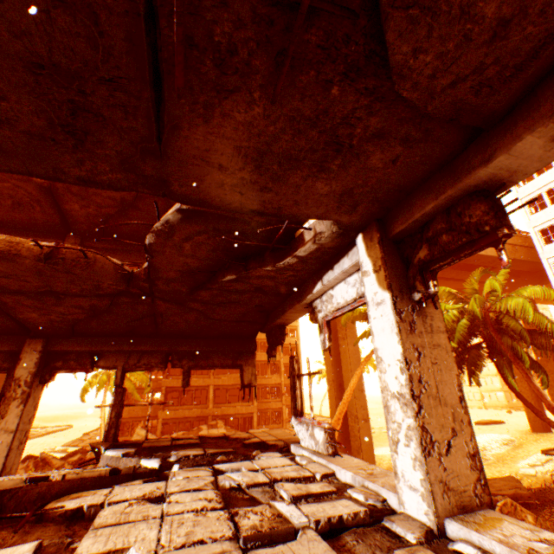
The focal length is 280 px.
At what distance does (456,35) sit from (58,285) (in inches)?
220

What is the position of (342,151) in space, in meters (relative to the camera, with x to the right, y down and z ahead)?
(0.49, -0.95, 2.09)

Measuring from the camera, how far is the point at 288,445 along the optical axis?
16.2ft

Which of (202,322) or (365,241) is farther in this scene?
(202,322)

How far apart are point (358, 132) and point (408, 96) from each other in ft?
1.33

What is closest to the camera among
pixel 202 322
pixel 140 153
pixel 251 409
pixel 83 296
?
pixel 140 153

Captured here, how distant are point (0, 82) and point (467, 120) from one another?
2776 millimetres

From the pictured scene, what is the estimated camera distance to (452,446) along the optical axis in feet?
7.42

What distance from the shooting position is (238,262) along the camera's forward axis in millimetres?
4281

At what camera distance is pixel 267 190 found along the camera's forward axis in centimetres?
246

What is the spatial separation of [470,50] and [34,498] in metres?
5.19

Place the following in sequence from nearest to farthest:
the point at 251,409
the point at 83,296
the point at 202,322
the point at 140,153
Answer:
the point at 140,153 < the point at 83,296 < the point at 202,322 < the point at 251,409

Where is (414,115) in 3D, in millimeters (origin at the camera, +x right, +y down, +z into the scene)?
(898, -1056, 1812)

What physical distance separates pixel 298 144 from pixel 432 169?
1.16 meters

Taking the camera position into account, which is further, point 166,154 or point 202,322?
point 202,322

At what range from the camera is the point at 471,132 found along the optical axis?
196cm

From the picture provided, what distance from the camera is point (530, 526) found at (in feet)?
6.09

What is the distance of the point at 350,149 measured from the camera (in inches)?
81.4

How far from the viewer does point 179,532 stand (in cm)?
208

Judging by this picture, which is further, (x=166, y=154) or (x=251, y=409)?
(x=251, y=409)

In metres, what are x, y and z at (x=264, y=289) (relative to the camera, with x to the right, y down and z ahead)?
(-0.23, 0.23, 5.11)

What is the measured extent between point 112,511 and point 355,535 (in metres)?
2.10

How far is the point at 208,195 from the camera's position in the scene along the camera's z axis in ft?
8.20
